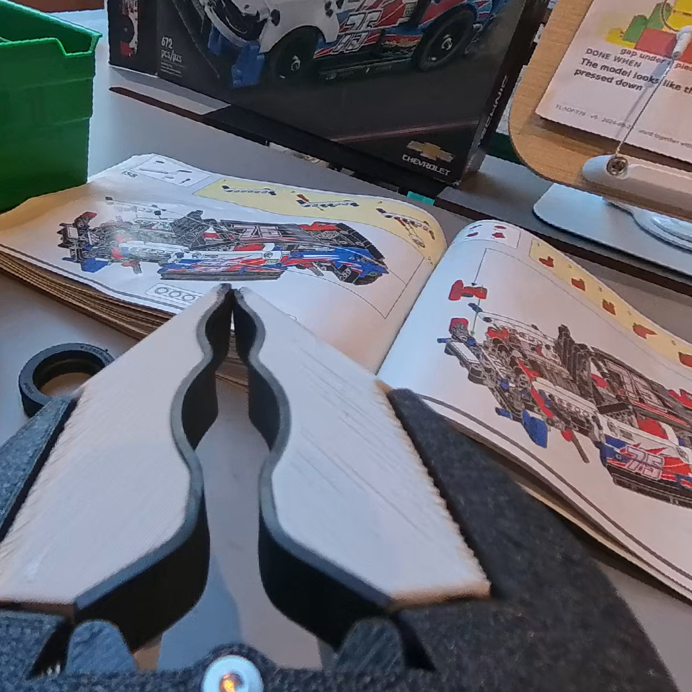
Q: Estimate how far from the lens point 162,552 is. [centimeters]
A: 6.5
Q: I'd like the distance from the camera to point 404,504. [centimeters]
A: 7.9
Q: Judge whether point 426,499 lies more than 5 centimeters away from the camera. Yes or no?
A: yes
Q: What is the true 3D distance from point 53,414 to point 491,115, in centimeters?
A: 48.7
